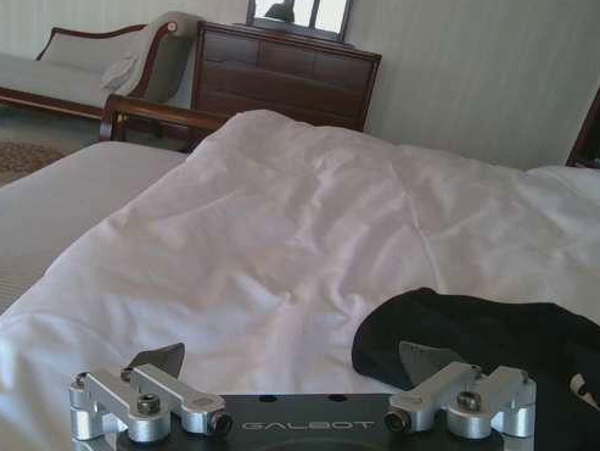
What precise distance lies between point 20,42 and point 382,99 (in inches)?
106.61

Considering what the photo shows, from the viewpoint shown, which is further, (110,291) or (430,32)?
(430,32)

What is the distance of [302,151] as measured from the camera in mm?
1300

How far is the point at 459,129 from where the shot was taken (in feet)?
11.703

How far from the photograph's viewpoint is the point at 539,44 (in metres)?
3.351

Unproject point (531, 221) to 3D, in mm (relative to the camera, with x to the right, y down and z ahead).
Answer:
(498, -8, 1072)

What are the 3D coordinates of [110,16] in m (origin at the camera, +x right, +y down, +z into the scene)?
(-1.357, -1.492, 3.384)

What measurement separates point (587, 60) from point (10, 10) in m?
4.046

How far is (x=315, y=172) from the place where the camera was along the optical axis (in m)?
1.120

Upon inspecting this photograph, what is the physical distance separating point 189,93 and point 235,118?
2187 mm

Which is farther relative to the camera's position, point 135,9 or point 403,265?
point 135,9

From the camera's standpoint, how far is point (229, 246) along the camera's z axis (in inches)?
25.93

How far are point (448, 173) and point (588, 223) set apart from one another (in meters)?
0.349

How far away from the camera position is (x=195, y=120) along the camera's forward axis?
66.85 inches

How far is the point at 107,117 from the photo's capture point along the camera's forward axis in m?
1.702

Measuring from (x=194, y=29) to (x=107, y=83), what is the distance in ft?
2.059

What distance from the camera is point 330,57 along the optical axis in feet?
9.822

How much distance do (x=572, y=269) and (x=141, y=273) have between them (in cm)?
71.2

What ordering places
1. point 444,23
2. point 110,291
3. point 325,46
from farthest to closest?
point 444,23
point 325,46
point 110,291

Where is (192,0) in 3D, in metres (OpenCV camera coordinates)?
(-0.745, -1.557, 3.333)

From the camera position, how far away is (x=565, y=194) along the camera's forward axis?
4.409ft

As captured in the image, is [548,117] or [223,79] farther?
[548,117]

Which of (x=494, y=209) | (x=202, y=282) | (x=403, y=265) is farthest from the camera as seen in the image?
(x=494, y=209)
